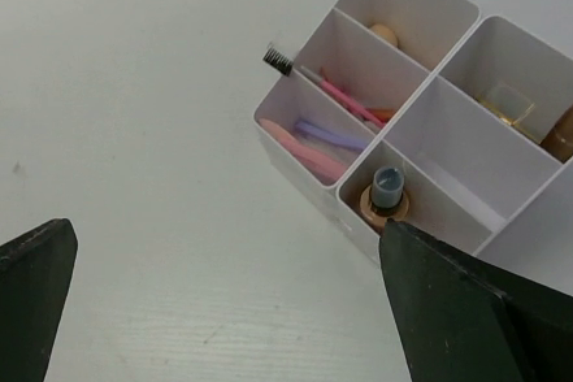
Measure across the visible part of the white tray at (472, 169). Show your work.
Actual size ~ 19.3 cm
Edges: (311, 35), (531, 201)
Apparent size = sqrt((531 - 311)**2 + (201 - 35)**2) = 276 px
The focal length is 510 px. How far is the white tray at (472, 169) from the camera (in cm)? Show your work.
Depth = focal length * actual size / apparent size = 510 * 19.3 / 276 = 35.7 cm
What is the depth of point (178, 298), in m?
0.43
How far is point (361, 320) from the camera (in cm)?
38.8
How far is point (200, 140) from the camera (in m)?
0.49
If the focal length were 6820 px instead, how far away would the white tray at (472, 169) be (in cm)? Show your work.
Depth = focal length * actual size / apparent size = 6820 * 19.3 / 276 = 476.9 cm
